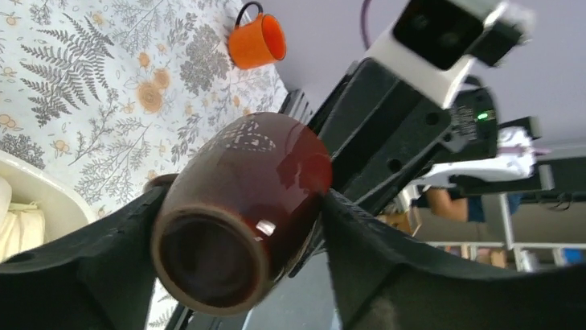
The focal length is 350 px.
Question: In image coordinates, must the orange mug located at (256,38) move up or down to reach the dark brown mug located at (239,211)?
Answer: Down

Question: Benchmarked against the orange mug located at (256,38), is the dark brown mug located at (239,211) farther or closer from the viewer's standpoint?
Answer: Closer

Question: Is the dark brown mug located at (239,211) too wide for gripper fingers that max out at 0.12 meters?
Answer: No

